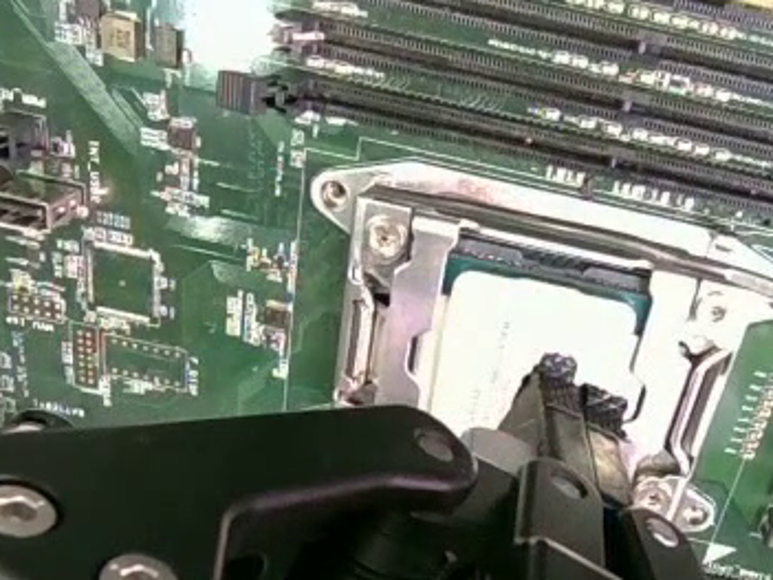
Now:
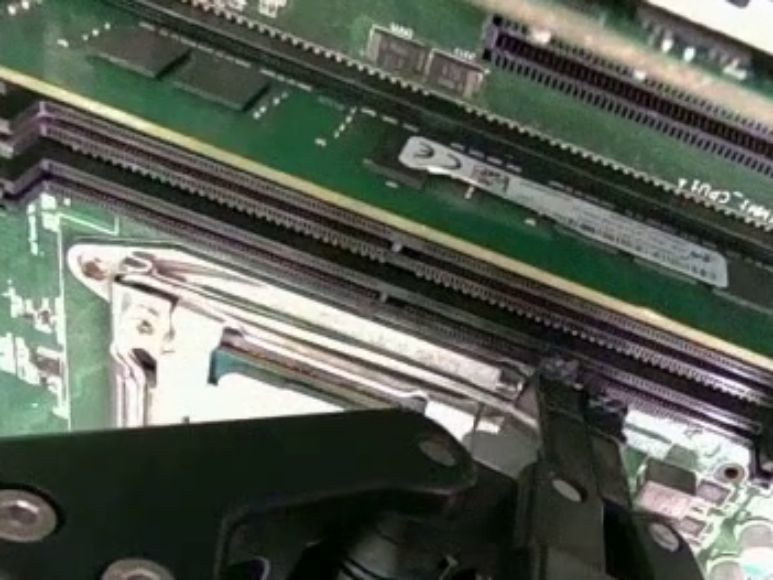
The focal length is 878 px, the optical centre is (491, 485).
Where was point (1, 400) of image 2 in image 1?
[221, 370]
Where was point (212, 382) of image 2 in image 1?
[445, 290]
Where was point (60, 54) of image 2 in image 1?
out of view
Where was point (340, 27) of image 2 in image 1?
out of view
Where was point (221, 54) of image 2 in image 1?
out of view
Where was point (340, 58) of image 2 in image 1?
out of view
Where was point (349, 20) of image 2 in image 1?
out of view
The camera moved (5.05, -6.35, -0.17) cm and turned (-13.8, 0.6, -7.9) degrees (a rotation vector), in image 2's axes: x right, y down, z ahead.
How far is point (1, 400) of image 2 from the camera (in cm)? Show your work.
Same point in image 1: (221, 370)
Lens distortion: small
With the camera's turn undone = (221, 370) rotated by (13.8, -0.6, 7.9) degrees = (227, 103)
Shift in y = 103 − 400 = -297 px
Pixels from centre = 103 − 485 = -382 px
Depth = (focal length × move down − pixels from centre × move ahead) ÷ shift = (878 × (-6.35) − (-382) × (-0.17)) ÷ (-297) = (-5575.3 − 64.94) ÷ (-297) = -5640.24 ÷ (-297) = 19.0 cm
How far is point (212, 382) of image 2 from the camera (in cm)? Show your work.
Same point in image 1: (445, 290)
Lens distortion: small
With the camera's turn undone = (445, 290) rotated by (13.8, -0.6, 7.9) degrees = (476, 45)
Shift in y = 45 − 382 = -337 px
Pixels from centre = 45 − 485 = -440 px
Depth = (focal length × move down − pixels from centre × move ahead) ÷ shift = (878 × (-6.35) − (-440) × (-0.17)) ÷ (-337) = (-5575.3 − 74.8) ÷ (-337) = -5650.1 ÷ (-337) = 16.8 cm
